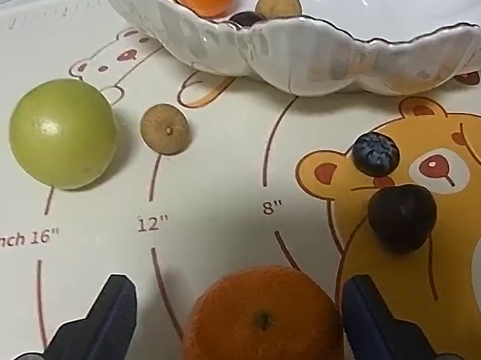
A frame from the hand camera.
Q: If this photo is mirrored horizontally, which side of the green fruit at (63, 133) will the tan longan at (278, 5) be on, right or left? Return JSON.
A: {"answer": "left"}
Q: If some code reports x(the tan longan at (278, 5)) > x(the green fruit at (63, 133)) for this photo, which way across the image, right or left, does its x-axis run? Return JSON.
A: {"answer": "right"}
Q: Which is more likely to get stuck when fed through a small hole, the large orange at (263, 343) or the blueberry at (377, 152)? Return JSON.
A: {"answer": "the large orange"}
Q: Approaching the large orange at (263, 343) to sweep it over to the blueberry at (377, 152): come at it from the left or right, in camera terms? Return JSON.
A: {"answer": "left"}
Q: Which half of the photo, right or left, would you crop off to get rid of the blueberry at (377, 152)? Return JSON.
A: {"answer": "right"}
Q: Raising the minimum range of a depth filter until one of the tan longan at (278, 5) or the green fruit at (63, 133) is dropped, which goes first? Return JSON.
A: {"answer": "the green fruit"}
